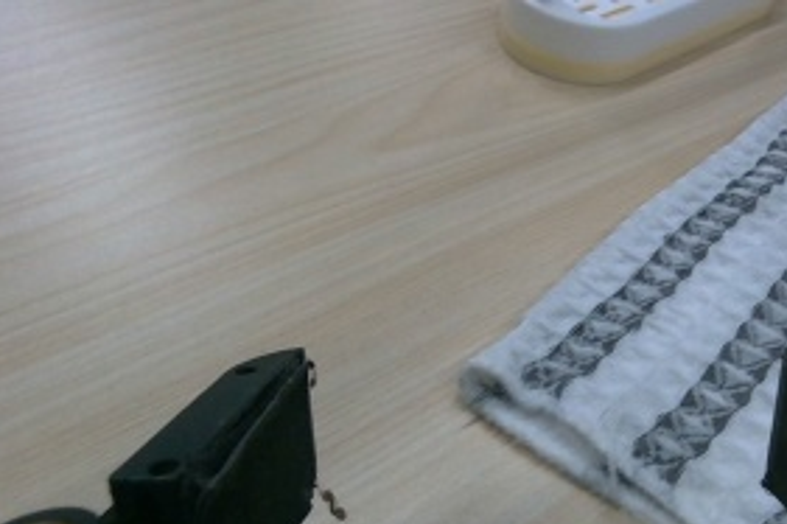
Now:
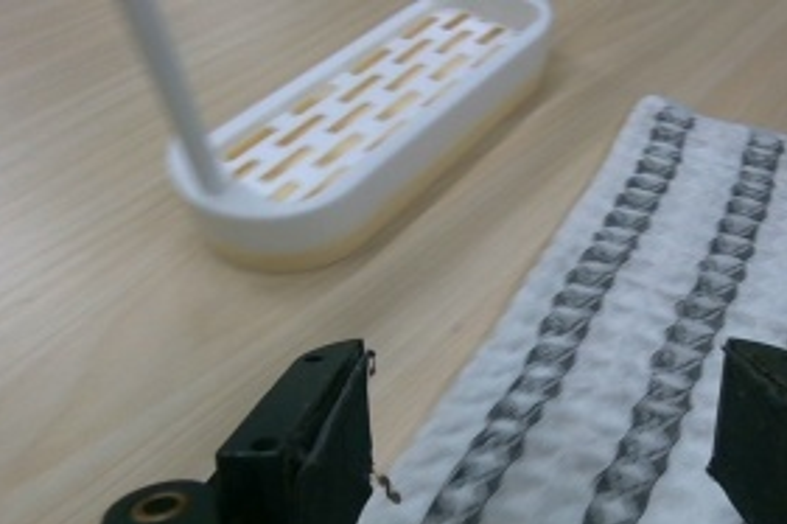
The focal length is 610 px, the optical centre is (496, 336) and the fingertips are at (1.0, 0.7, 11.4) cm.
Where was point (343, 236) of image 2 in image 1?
[620, 62]
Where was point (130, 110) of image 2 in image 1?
out of view
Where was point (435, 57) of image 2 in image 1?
out of view
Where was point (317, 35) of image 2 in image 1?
out of view
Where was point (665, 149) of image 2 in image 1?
out of view
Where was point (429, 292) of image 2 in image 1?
[676, 118]
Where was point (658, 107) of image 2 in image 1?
out of view
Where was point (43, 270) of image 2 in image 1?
[392, 42]
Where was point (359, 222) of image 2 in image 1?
[633, 57]
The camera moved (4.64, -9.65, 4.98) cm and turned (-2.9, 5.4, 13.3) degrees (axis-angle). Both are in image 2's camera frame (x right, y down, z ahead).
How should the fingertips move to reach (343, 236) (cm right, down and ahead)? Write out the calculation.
Match in image 1: (620, 62)
Lens distortion: small
With the camera's turn undone = (620, 62) rotated by (2.9, -5.4, -13.3) degrees = (493, 12)
Disparity in y = 12 − 236 = -224 px
Pixels from centre = 12 − 336 = -324 px
Depth = (focal length × move down − pixels from centre × move ahead) ÷ disparity = (610 × (-9.65) − (-324) × 4.98) ÷ (-224) = (-5886.5 − (-1613.52)) ÷ (-224) = -4272.98 ÷ (-224) = 19.1 cm
Right of the camera = (x − centre x) × depth ÷ focal length = (343 − 496) × 19.1 ÷ 610 = -4.8 cm
Down from the camera = (y − centre y) × depth ÷ focal length = (236 − 336) × 19.1 ÷ 610 = -3.1 cm
From the fingertips = (right, down, depth) − fingertips = (-4.8, -3.1, 19.1) − (1.0, 0.7, 11.4) = (-5.8, -3.8, 7.7) cm
If I closed now, would that point be between the fingertips? no
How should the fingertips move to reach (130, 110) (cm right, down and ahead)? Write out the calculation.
Match in image 1: out of view, so can't triangulate
Depth by eye ≈ 23.3 cm
Right of the camera = (x − centre x) × depth ÷ focal length = (130 − 496) × 23.3 ÷ 610 = -14.0 cm
Down from the camera = (y − centre y) × depth ÷ focal length = (110 − 336) × 23.3 ÷ 610 = -8.6 cm
From the fingertips = (right, down, depth) − fingertips = (-14.0, -8.6, 23.3) − (1.0, 0.7, 11.4) = (-15.0, -9.3, 11.9) cm
If I closed now, would that point be between the fingertips? no
